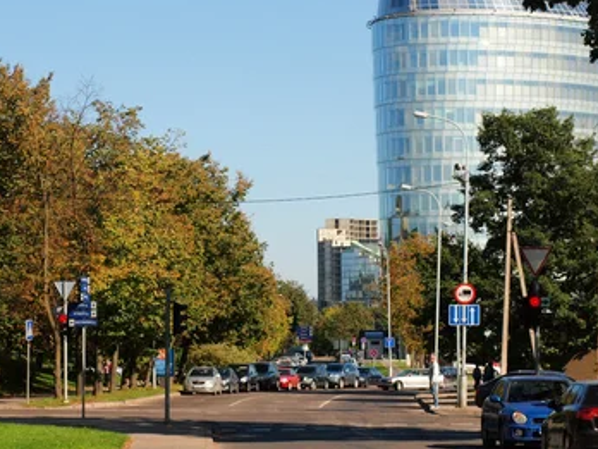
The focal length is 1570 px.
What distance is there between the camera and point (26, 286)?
213ft

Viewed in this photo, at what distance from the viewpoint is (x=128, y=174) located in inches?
2800

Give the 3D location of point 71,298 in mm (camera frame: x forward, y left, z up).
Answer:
(47475, 6849, -2225)

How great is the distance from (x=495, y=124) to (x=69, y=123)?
1814 centimetres

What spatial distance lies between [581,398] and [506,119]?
43.5 meters

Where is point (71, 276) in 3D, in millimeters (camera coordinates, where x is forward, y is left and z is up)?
(65480, 9447, -2141)

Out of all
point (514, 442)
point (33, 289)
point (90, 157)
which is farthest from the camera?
point (90, 157)

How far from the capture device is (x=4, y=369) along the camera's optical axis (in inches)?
3119

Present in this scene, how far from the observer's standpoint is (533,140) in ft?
220

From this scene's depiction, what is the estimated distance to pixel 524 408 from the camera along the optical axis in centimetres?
3014

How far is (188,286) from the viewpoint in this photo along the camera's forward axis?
74.0m

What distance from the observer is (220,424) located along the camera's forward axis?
44842 mm

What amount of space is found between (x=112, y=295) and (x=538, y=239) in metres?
18.2

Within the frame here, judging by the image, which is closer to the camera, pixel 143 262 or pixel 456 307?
pixel 456 307

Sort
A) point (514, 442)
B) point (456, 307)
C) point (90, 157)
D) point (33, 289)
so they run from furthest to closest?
point (90, 157)
point (33, 289)
point (456, 307)
point (514, 442)

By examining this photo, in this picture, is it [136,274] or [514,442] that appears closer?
[514,442]

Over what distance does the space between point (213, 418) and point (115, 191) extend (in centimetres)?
2294

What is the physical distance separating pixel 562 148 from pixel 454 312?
17552mm

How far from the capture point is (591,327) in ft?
217

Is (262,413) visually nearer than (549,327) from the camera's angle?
Yes

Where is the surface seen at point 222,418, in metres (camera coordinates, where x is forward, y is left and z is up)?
(48.72, 2.37, -6.02)

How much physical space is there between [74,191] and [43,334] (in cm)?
955

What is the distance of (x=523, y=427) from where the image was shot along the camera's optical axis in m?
30.2
